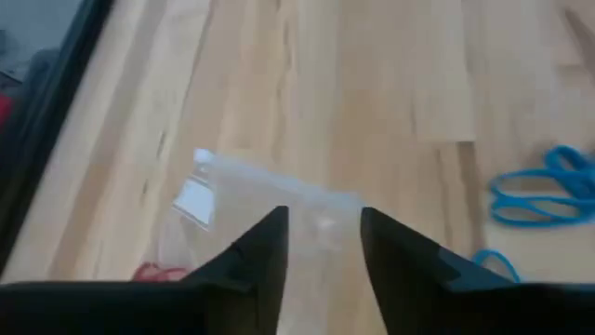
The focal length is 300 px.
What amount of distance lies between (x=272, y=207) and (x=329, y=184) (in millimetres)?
40

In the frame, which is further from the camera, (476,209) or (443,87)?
(443,87)

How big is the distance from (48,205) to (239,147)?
18.7 cm

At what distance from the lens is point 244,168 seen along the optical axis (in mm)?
217

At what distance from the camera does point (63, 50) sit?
0.315 meters

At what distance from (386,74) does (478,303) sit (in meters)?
0.188

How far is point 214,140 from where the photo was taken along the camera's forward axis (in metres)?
0.235

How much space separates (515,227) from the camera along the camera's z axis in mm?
156

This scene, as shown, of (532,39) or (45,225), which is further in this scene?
(45,225)

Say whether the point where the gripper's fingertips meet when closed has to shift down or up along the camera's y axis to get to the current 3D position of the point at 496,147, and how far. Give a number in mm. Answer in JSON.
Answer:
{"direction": "up", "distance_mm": 32}

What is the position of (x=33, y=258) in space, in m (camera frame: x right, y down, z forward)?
(-0.219, 0.072, 0.246)

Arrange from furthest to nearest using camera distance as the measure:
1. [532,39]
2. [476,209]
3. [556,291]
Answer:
1. [532,39]
2. [476,209]
3. [556,291]

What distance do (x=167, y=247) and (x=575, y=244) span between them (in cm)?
24.0

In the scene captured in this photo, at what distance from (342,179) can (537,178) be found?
0.347 feet

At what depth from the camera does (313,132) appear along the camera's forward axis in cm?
21.2

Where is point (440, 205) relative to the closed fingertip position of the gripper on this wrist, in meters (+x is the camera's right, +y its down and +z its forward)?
(0.070, 0.001, 0.062)

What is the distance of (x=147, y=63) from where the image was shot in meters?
0.293

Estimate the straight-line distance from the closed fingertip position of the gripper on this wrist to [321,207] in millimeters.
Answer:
82

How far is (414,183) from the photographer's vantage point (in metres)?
0.180

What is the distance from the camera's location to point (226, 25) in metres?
0.278

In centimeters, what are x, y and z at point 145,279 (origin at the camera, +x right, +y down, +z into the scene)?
(-10.8, 7.6, 20.9)

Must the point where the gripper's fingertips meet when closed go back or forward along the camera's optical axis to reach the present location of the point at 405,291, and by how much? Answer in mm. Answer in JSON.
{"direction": "back", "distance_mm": 38}

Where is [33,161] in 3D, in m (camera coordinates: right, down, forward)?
(-0.248, -0.008, 0.277)

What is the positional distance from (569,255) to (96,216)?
31.3 cm

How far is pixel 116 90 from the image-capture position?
0.960ft

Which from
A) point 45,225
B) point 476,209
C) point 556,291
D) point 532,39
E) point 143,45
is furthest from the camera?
point 143,45

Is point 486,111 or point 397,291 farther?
point 486,111
